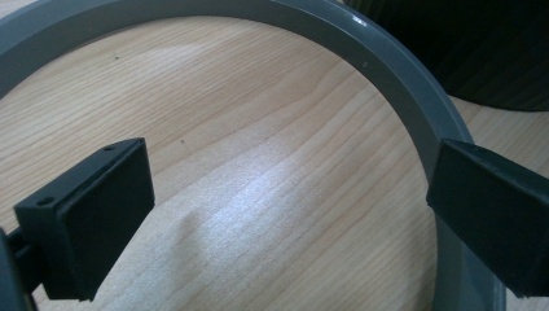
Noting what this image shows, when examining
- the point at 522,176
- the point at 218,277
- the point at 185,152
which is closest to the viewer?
the point at 522,176

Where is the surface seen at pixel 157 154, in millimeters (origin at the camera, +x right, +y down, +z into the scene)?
(-57, 0, 138)

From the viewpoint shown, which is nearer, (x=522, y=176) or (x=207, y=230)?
(x=522, y=176)

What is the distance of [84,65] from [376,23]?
16.6 cm

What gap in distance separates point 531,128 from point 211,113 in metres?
0.178

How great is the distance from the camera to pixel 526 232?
62 mm

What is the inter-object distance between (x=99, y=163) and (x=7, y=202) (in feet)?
0.304

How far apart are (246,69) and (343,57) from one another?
0.196ft

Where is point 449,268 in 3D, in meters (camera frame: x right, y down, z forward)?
(0.072, 0.047, 0.115)

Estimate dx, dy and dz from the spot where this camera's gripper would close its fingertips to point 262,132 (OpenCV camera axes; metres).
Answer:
(-0.011, -0.007, 0.039)

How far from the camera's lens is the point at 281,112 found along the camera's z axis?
0.502 feet

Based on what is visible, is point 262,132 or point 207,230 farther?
point 262,132

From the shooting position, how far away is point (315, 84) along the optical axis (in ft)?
0.532

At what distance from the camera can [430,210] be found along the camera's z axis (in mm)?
133

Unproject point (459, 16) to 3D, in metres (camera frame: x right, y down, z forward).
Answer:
(0.086, -0.065, 0.129)

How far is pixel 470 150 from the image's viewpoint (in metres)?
0.078

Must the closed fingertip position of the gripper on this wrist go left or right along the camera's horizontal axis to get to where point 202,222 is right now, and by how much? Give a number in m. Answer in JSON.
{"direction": "left", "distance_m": 0.037}

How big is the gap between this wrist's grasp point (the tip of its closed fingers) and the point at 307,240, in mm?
46

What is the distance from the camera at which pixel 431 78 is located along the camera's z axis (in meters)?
0.140

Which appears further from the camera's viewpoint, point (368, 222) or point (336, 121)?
point (336, 121)

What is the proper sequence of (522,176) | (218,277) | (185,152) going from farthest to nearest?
1. (185,152)
2. (218,277)
3. (522,176)

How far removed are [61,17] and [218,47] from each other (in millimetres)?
85

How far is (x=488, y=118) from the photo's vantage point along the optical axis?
158 millimetres

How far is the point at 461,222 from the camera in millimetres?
79

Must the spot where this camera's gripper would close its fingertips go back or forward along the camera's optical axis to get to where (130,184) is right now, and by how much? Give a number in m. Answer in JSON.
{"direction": "back", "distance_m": 0.030}

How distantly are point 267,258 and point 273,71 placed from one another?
0.103m

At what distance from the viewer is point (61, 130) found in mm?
140
